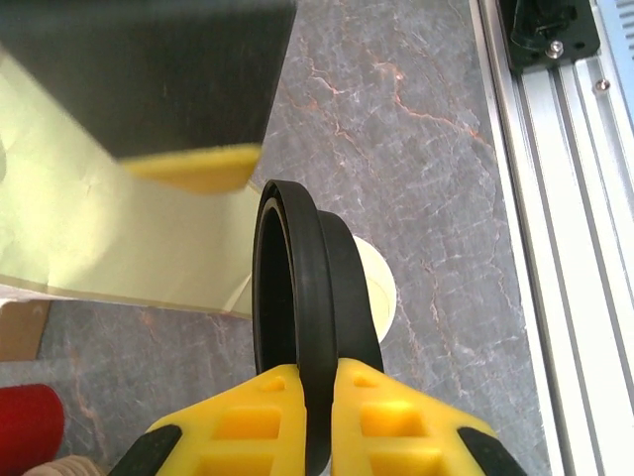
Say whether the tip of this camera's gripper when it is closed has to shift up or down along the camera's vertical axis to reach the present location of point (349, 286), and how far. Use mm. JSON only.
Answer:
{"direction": "up", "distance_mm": 23}

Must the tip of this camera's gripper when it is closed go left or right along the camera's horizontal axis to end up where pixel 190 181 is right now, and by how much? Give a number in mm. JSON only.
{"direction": "left", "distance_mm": 34}

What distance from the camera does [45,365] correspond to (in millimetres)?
433

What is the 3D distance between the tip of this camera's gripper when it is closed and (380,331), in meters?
0.14

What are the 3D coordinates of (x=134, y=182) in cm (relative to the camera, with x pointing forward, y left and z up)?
(19.9, 9.1, 2.9)

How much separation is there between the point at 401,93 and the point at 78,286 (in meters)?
0.33

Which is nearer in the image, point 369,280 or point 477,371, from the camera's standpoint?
point 369,280

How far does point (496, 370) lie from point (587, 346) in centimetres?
6.7

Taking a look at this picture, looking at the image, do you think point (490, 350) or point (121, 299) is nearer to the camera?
point (121, 299)

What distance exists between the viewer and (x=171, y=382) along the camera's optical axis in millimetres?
383

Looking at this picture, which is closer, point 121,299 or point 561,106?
point 121,299

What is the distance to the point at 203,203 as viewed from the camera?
9.79 inches

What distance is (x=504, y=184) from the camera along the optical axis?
1.100ft

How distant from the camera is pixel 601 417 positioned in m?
0.28

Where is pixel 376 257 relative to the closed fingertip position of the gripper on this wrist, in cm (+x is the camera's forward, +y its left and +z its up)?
(14.7, -3.9, 2.3)

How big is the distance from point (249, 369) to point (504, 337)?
22.3cm

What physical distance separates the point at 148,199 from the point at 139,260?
0.04m

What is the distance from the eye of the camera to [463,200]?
343 millimetres

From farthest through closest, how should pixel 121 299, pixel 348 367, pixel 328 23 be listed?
1. pixel 328 23
2. pixel 121 299
3. pixel 348 367

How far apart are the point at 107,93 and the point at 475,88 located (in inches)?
14.23

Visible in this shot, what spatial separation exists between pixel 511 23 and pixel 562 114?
0.326 ft

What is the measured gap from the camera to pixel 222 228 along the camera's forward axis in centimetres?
27.3

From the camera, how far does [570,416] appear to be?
282mm

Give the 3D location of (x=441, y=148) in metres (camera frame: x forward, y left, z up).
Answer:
(0.360, -0.120, 0.084)

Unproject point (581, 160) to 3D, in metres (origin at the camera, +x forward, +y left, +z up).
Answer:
(0.322, -0.224, 0.066)

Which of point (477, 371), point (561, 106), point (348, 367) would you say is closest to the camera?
point (348, 367)

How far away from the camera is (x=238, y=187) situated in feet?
0.40
